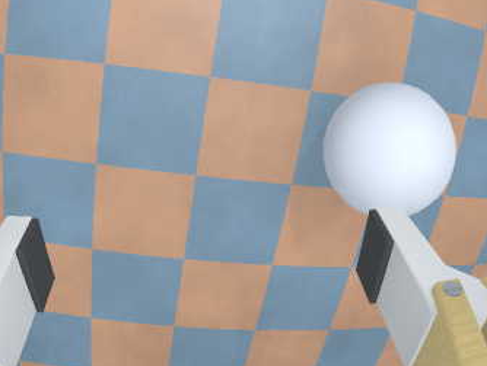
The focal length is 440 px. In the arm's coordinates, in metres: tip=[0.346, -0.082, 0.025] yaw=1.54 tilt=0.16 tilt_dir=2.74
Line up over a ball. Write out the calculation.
Ball: at (390, 149)
Spot straight below the gripper: (192, 158)
Error right in the picture ≈ 0.065 m
Error up in the picture ≈ 0.017 m
Picture right, in the arm's axes = (cos(yaw), sin(yaw)) = (cos(1.54), sin(1.54)) = (0.031, 1.000)
Picture up, in the arm's axes = (-sin(yaw), cos(yaw)) = (-1.000, 0.031)
Move = error right * picture right + error up * picture up = 0.065 * (0.031, 1.000) + 0.017 * (-1.000, 0.031) = (-0.015, 0.066) m
New position = tip + move = (0.346, -0.082) + (-0.015, 0.066) = (0.331, -0.016) m
Distance to move = sqrt((-0.015)^2 + 0.066^2) = 0.068 m
Lined up already (within 0.02 m)? 0.068 >= 0.02, so no
